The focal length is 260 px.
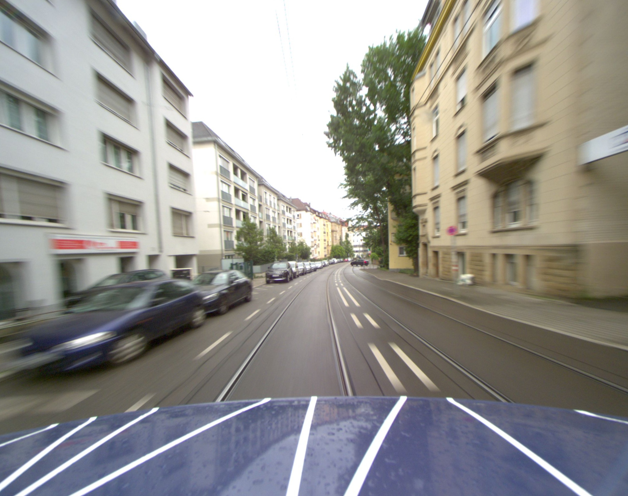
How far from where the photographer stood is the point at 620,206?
8.32m

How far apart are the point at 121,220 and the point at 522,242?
1952 centimetres

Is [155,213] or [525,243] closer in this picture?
[525,243]

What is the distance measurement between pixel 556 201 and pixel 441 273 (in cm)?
1015

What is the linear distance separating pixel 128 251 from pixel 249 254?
14.5 meters

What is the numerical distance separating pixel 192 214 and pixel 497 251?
1980cm

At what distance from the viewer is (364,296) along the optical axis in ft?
40.5

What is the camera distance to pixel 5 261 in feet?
28.6

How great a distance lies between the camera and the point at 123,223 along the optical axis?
49.2 feet

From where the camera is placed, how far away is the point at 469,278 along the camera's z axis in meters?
14.1

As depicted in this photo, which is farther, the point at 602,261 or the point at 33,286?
the point at 33,286

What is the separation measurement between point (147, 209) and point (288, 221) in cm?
4678

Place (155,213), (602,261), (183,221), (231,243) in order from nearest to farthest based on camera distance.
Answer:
1. (602,261)
2. (155,213)
3. (183,221)
4. (231,243)

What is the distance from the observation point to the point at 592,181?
328 inches

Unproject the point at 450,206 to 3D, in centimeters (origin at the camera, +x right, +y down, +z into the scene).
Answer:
(875, -262, 1710)

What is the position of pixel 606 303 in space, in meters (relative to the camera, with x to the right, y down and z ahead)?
(9.07, 1.73, 8.09)

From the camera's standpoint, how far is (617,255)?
27.1 feet

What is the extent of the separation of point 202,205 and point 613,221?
97.8 ft

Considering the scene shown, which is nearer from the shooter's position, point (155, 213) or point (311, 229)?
point (155, 213)

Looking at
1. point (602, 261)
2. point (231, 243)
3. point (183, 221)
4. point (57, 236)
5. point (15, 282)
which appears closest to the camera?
point (602, 261)

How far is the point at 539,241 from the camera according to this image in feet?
31.9

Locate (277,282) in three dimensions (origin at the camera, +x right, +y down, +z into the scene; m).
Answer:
(-3.24, 3.14, 23.74)

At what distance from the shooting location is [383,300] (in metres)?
11.0
